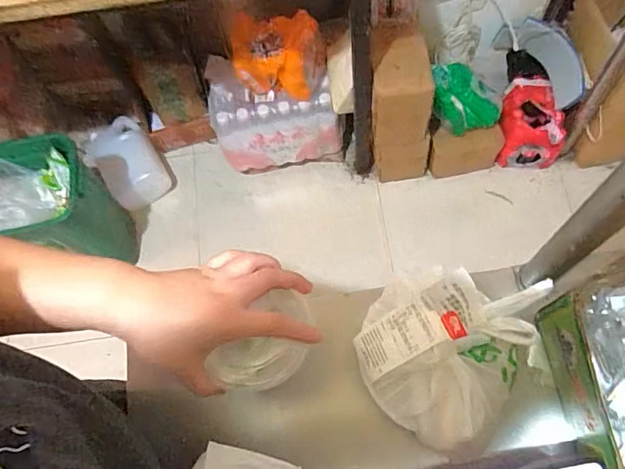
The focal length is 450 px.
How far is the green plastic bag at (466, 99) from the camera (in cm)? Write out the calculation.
Edge pixels: (459, 62), (459, 135)
Real span ~ 21.0 cm
Span in the image = 135 - 62 = 73 px
Depth = focal length * real span / span in the image = 450 * 21.0 / 73 = 129.5 cm
